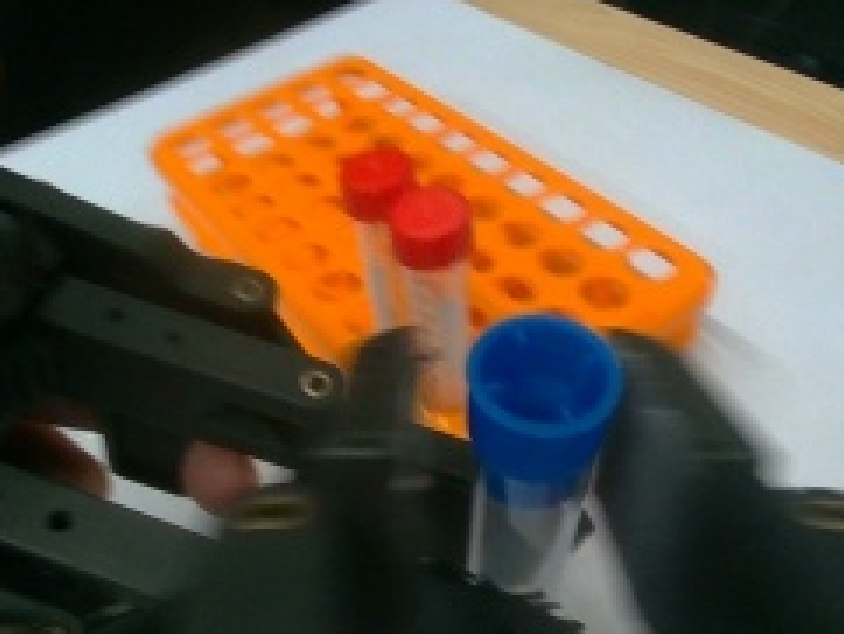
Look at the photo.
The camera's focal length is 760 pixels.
**If the orange rack located at (572, 257) were picked up and set down at the small red-capped tube located at (379, 169), which way would it have moved across the image: left or right?**
left

**In comparison with the orange rack located at (572, 257), is the red screw cap located at (432, 211) positioned left or right in the photo?**
left

**depth check: moving the orange rack located at (572, 257) to the blue-capped tube located at (544, 376), does it go closer to the camera or farther from it?**
closer

**On the screen, which way vertically is the blue-capped tube located at (544, 376) from the orange rack located at (572, 257)? Up or down?**
down

**Please say whether the red screw cap located at (432, 211) is narrow enough for gripper fingers that open to 3 cm. Write 1 for yes and 0 for no.**
1

**To bring the blue-capped tube located at (544, 376) to the small red-capped tube located at (379, 169), is the motion to the right or to the left in the image?**
left

**Along the camera's depth axis, is the orange rack located at (572, 257) closer or farther than the red screw cap located at (432, 211)?**
farther

